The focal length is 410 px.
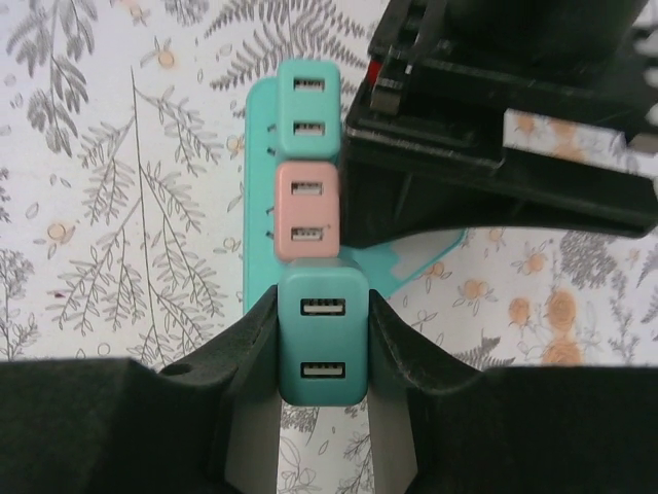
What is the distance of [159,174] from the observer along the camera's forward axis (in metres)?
0.21

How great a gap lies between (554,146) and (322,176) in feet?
0.77

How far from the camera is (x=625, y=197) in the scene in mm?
122

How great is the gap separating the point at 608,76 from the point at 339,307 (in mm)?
105

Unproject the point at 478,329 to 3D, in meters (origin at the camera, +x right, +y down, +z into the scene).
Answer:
(0.101, 0.058, 0.275)

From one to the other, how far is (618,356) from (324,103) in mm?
314

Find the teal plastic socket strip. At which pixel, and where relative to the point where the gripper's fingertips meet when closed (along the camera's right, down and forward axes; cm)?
[255, 206], offset (-3.6, -3.8, 5.1)

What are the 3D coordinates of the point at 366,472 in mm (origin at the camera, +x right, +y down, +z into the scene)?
(6, 41, 73)

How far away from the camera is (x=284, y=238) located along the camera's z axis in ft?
0.51

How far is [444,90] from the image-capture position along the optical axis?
12.3 centimetres

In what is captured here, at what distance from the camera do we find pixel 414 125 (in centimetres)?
12.7

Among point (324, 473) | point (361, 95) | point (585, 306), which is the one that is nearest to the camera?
point (361, 95)

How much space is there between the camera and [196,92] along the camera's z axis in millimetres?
223

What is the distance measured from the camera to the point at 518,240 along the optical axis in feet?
0.95

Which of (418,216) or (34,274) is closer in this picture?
(418,216)

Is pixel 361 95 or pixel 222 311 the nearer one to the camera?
pixel 361 95

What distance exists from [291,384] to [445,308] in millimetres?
194

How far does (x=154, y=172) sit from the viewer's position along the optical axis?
214 millimetres
